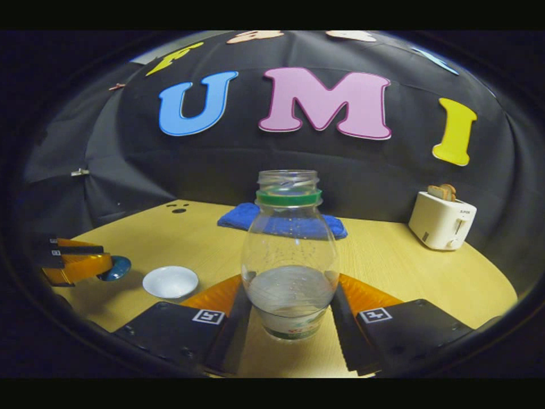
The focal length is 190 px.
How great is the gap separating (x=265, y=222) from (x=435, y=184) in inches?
26.45

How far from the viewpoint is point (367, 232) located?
1.547 ft

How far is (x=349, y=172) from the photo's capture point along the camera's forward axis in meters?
0.525

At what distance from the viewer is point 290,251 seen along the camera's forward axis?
92mm

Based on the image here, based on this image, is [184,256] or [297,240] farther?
[184,256]

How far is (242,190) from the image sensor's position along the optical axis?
0.623m

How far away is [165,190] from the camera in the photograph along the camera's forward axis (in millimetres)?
654

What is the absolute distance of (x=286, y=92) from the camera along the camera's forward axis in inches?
18.23

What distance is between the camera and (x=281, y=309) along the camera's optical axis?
94 millimetres

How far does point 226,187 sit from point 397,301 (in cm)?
61.4

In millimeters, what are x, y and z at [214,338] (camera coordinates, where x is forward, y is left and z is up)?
(55, 26, -62)

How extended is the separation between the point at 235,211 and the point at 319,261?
1.485ft

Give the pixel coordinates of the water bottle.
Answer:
(290, 250)

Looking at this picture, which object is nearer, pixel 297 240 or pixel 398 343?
pixel 398 343

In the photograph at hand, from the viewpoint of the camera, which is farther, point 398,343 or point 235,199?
point 235,199

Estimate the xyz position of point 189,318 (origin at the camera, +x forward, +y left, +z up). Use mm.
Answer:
(67, 42, -60)

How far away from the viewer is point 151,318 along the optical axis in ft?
0.194

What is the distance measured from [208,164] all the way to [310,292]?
61.3 centimetres
